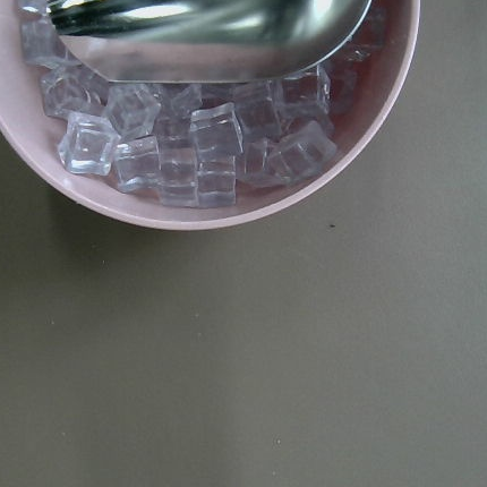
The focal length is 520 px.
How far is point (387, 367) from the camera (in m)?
0.313
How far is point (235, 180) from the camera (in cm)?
27.2
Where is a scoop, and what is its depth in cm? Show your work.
Pixel: (177, 31)
Edge pixels: (58, 31), (353, 31)
Span in the image = 353 - 58 = 295 px
Actual span: about 13.5 cm
Distance = focal length * actual span / span in the image = 520 * 13.5 / 295 = 23.8 cm
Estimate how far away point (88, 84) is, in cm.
26.9
